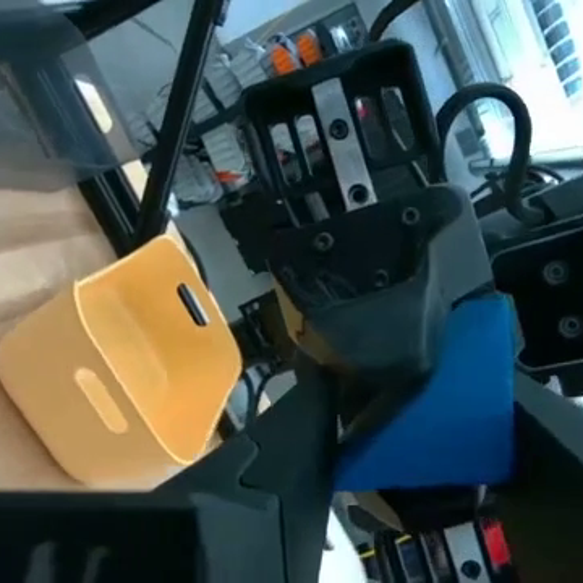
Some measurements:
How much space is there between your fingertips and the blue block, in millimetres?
28 millimetres
